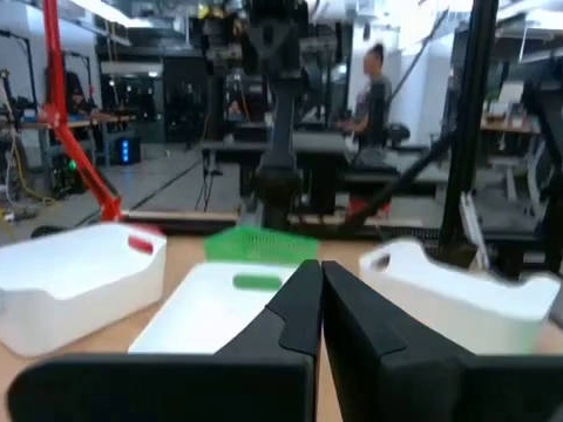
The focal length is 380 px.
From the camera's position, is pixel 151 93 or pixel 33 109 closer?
pixel 33 109

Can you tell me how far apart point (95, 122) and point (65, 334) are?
5155 millimetres

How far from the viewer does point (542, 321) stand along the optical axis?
343mm

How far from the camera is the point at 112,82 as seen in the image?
197.65 inches

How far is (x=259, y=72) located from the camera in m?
0.450

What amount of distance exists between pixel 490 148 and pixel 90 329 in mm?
4512

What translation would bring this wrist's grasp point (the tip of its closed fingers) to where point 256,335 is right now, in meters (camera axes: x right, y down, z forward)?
(-0.015, 0.001, -0.046)

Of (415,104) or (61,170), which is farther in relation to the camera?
(61,170)

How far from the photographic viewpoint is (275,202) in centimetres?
76.2

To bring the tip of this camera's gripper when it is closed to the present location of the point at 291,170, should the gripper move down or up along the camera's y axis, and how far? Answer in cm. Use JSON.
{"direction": "up", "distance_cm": 9.8}

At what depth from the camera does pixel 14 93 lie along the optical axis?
435.6cm

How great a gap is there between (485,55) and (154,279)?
2.222ft

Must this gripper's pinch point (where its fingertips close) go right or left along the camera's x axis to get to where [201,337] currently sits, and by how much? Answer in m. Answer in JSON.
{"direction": "left", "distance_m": 0.097}

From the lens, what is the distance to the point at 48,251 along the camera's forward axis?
0.486 metres

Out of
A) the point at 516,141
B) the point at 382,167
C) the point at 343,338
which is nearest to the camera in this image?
the point at 343,338

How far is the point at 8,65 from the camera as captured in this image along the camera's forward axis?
14.066 feet

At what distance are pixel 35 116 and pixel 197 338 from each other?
17.234 ft

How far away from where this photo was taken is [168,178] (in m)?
5.169

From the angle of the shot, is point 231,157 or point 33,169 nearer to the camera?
point 231,157

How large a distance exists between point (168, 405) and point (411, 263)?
530mm

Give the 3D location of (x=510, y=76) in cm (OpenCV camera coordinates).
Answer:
(257.7, -150.9, 424.3)

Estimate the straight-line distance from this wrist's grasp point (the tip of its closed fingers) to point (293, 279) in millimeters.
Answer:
19

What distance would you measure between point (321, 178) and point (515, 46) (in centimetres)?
430.5

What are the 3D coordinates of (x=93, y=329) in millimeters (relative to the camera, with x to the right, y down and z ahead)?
(-213, 135, 426)

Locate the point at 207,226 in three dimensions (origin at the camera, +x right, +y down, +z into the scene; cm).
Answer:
(-15.4, 3.3, 78.7)

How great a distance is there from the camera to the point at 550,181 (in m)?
0.794

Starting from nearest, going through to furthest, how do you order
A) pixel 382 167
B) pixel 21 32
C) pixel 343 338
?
pixel 343 338 → pixel 382 167 → pixel 21 32
